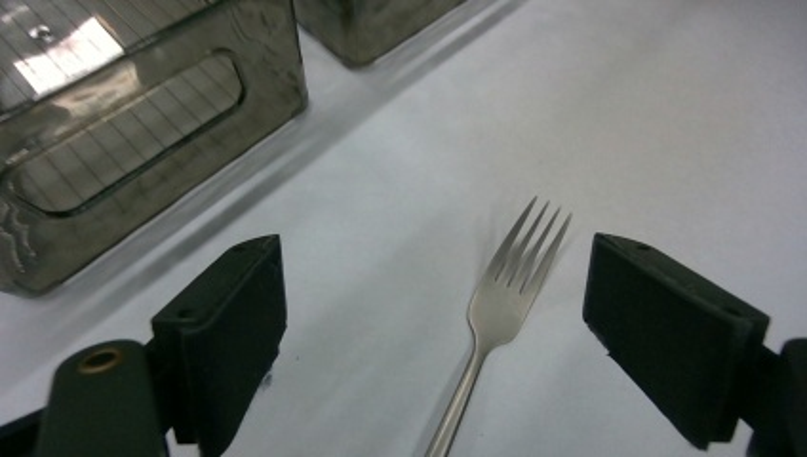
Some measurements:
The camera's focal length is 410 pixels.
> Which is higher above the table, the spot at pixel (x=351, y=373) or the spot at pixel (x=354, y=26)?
spot at pixel (x=354, y=26)
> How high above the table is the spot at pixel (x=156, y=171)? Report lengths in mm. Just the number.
27
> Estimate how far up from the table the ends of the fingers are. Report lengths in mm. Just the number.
67
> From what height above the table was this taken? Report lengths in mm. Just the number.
172
